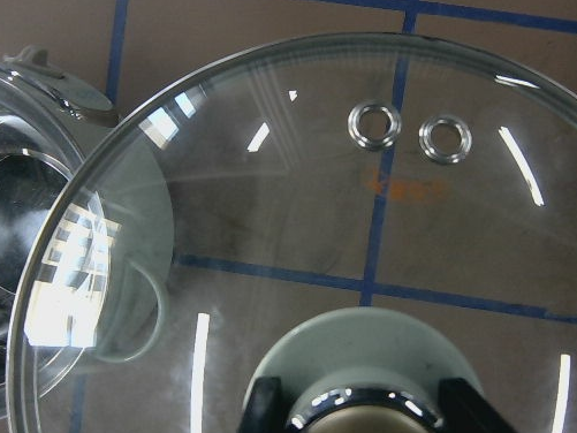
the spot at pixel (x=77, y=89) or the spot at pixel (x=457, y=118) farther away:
the spot at pixel (x=77, y=89)
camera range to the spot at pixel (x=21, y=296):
19.2 cm
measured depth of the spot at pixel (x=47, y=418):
19.7 cm
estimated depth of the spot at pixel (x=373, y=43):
18.3 cm
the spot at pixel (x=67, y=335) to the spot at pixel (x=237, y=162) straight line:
9.1 cm
